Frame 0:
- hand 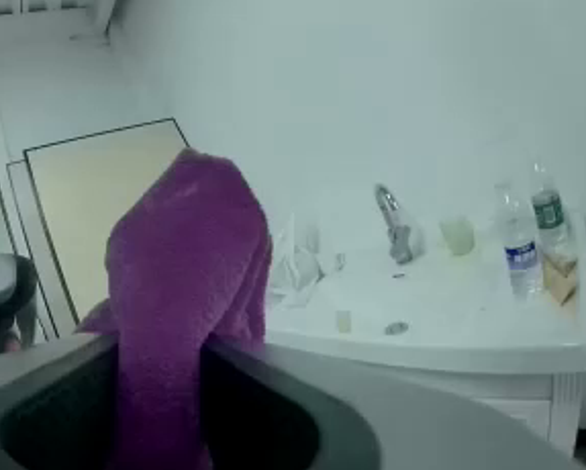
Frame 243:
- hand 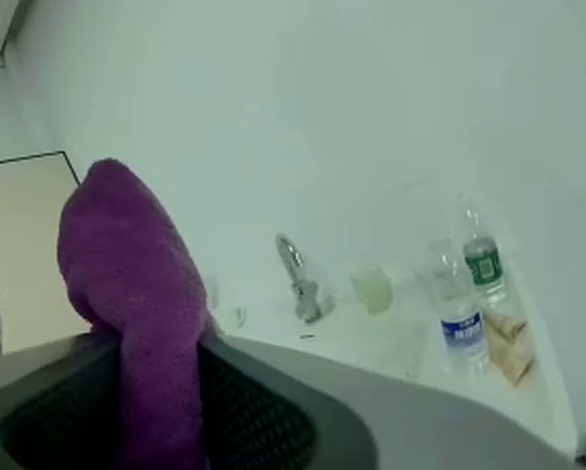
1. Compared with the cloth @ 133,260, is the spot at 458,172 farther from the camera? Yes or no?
yes
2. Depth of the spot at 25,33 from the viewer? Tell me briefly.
The scene depth at the spot at 25,33 is 112.9cm.
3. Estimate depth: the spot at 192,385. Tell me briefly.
The spot at 192,385 is at a depth of 9.4cm.
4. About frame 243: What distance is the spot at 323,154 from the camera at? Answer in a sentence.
The distance from the camera to the spot at 323,154 is 78.9cm.
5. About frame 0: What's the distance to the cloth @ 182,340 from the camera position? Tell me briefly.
The cloth @ 182,340 appears at a camera distance of 9.5cm.
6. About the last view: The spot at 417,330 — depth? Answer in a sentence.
The estimated depth of the spot at 417,330 from the camera is 69.7cm.
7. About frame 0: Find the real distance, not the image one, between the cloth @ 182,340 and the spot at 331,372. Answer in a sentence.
Going straight from the cloth @ 182,340 to the spot at 331,372 covers 4.6cm.
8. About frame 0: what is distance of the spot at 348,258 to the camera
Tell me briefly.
The spot at 348,258 sits 121.8cm from the camera.
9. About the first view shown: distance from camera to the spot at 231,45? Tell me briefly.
The spot at 231,45 appears at a camera distance of 119.1cm.
